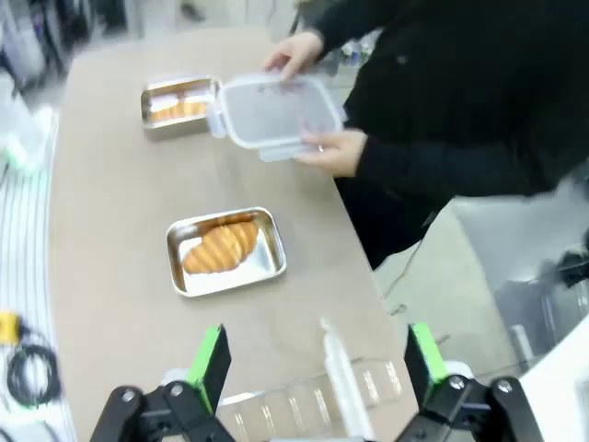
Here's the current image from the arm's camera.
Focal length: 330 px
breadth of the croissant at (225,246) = 2.9 inches.
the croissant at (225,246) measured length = 4.7 inches.
